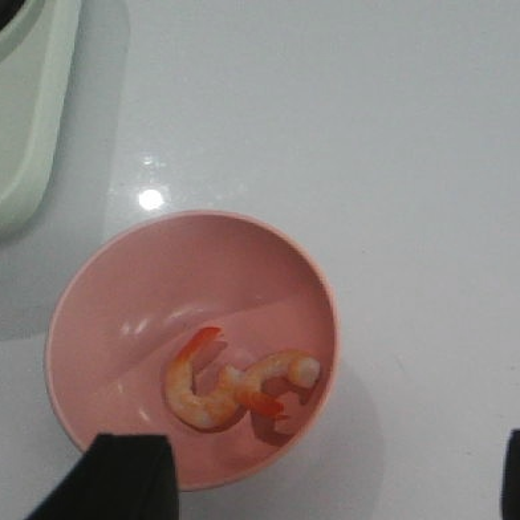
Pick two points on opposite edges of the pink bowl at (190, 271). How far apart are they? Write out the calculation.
Real size ≈ 13.4 cm
Edges: (62, 293), (326, 396)
Size in pixels = √((326 - 62)² + (396 - 293)²) = 283 px
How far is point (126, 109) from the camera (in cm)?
42.3
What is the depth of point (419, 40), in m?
0.45
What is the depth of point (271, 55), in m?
0.44
